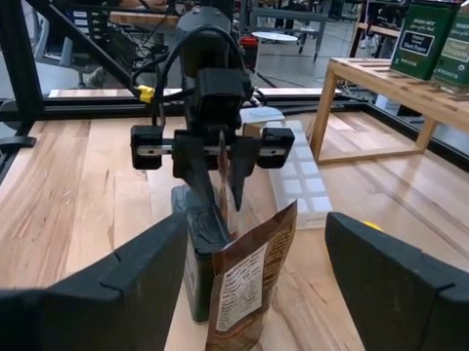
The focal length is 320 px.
Prompt: I need the distance between the fingertips and the packet seen at (247, 262).
[1] 14.6 centimeters
[2] 9.4 centimeters
Response: 2

